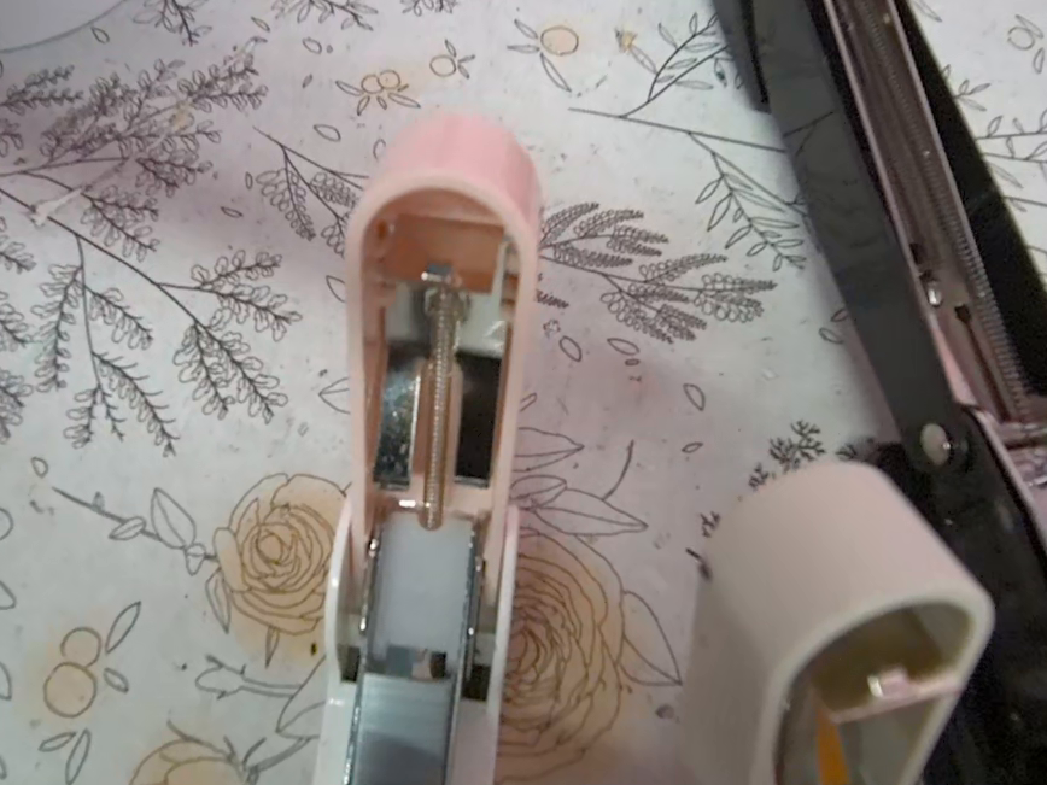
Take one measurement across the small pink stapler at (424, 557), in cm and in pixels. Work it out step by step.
True size ≈ 2.7 cm
Edge pixels: (333, 552), (514, 563)
Apparent size = √((514 − 333)² + (563 − 552)²) = 181 px
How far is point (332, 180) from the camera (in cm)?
17.5
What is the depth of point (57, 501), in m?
0.15
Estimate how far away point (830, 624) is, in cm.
7.1
